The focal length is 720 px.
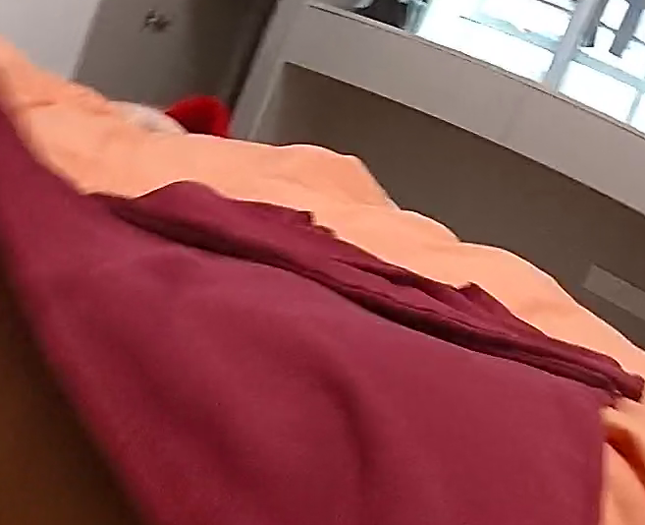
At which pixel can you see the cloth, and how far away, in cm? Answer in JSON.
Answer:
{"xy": [311, 419], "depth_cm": 23.8}

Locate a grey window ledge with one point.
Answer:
[527,114]

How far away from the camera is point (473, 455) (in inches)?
10.02

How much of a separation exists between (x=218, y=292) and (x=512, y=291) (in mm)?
543

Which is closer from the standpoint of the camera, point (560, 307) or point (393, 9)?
point (560, 307)

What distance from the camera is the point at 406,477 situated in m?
0.227

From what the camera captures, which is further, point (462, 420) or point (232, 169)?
point (232, 169)

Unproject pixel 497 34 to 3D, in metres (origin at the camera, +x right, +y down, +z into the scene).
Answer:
(0.651, -0.896, 2.662)

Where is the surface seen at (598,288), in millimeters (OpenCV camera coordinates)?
(942, 62, 2387)

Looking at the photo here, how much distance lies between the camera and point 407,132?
2.566 m

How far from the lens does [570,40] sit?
2486mm

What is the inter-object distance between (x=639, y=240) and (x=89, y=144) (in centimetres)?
203.8

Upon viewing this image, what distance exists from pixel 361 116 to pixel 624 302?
1.131 m

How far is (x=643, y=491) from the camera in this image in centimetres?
29.5

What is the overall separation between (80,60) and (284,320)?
212.7cm

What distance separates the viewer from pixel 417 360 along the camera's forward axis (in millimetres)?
291

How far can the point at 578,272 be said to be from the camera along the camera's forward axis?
240.8 centimetres

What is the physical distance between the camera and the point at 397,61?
2051 mm

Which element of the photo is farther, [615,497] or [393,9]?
[393,9]
